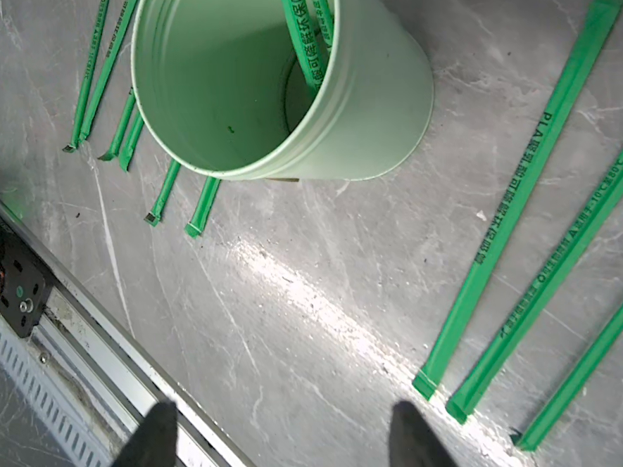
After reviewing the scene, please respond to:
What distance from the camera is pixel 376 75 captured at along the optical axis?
201mm

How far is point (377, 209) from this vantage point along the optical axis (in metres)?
0.321

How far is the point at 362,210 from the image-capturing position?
0.325 metres

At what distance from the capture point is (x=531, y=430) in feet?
0.960

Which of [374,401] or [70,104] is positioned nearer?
[374,401]

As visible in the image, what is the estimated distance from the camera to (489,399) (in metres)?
0.302

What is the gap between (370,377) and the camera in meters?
0.331

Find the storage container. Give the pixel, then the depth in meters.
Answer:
(375, 99), 0.207 meters

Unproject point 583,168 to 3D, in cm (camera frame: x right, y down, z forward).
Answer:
(14.6, -3.5, 27.1)

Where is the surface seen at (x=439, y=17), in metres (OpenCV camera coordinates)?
(0.080, -0.128, 0.294)

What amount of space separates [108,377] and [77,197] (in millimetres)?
158

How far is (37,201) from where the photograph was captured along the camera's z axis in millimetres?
466

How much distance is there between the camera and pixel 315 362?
0.347m

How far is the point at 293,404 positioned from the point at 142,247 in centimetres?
17.5

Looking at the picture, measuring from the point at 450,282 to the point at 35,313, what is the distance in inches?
15.37

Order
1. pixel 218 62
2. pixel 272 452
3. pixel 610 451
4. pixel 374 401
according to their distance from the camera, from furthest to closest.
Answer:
pixel 272 452 > pixel 374 401 > pixel 610 451 > pixel 218 62

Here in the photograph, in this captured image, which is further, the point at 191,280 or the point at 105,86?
the point at 105,86

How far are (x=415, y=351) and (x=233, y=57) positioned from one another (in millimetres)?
202
